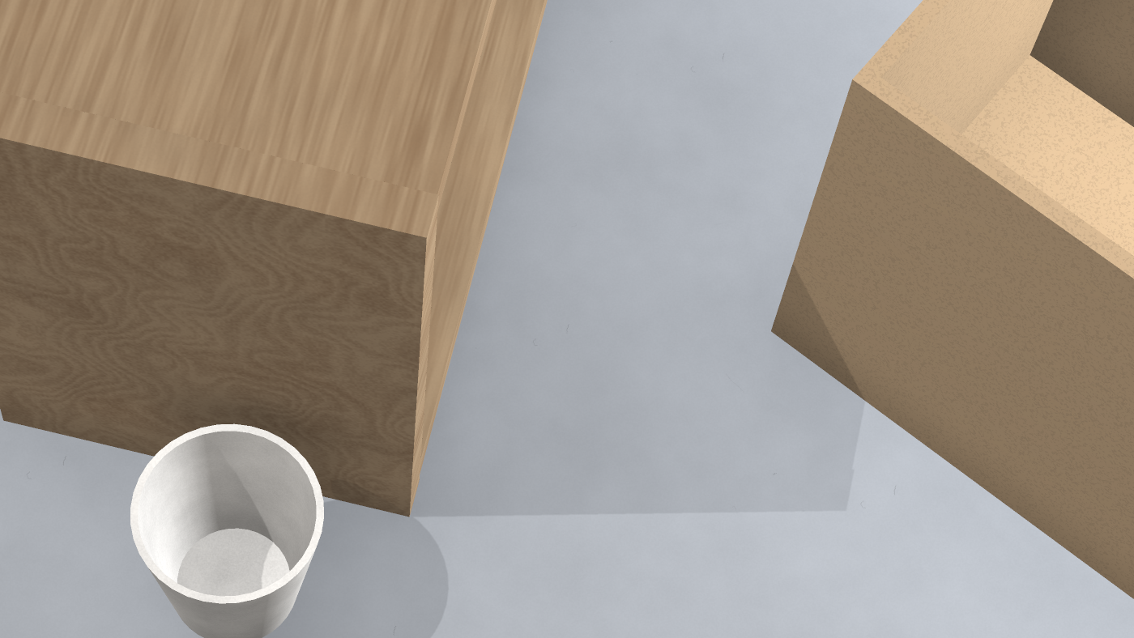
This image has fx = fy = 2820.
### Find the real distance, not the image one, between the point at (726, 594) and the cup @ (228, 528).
roughly 21.1 centimetres

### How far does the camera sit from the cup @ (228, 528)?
roughly 118.5 centimetres

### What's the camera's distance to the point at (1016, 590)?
roughly 120.3 centimetres

